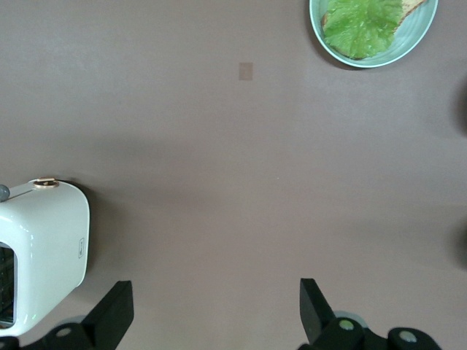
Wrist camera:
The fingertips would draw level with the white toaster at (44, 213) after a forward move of 28.6 cm.
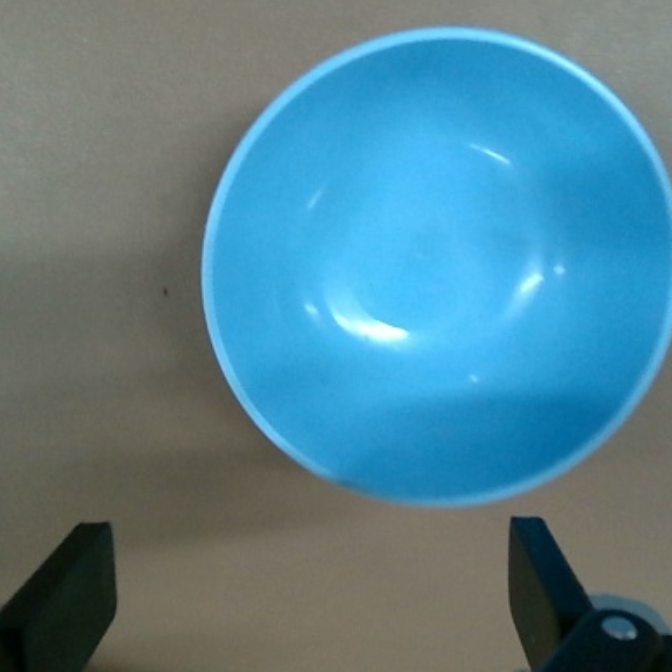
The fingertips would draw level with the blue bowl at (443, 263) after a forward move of 7.8 cm.
